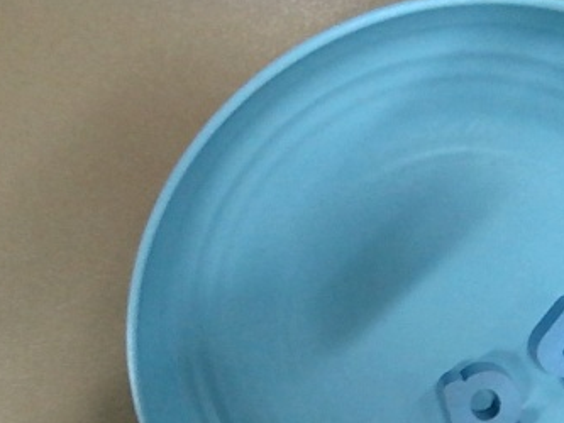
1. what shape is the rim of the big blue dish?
it's curved, like part of a circle.
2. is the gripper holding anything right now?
no, it doesn't look like anything is being held.
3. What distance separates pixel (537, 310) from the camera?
19.7 cm
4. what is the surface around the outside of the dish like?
plain and brownish tan
